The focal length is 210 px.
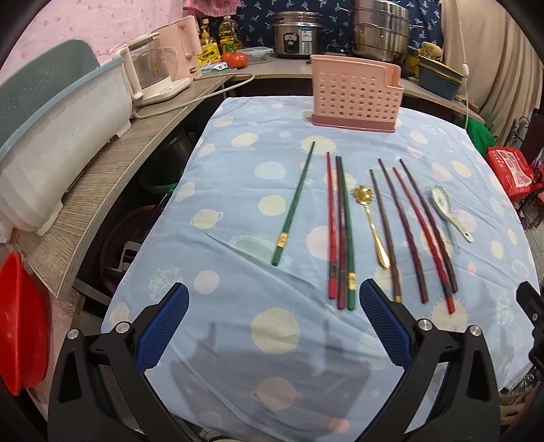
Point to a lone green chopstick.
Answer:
(293, 203)

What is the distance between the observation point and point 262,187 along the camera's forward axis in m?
0.290

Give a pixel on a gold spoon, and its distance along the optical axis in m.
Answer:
[370,224], 0.237 m

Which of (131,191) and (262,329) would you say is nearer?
(262,329)

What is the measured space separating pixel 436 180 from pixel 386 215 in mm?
150

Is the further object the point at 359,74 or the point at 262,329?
the point at 359,74

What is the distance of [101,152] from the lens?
0.325 meters

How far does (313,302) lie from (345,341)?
5.0 cm

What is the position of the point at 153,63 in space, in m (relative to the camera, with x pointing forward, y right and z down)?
(0.387, -0.333, -0.439)

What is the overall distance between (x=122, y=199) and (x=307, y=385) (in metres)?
0.702

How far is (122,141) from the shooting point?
33.4 cm

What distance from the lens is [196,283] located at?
0.692 ft

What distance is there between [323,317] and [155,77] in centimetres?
66.9

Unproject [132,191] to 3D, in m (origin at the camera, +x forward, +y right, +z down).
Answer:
(0.576, -0.461, -0.097)

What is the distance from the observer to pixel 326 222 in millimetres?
245

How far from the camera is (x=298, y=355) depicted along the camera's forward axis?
0.159 meters

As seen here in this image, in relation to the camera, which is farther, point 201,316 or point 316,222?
point 316,222

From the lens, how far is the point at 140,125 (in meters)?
0.367

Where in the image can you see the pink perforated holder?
[355, 99]

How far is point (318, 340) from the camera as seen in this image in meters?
0.166

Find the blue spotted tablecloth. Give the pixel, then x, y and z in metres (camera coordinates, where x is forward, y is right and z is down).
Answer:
(237, 190), at (0.292, -0.049, -0.043)
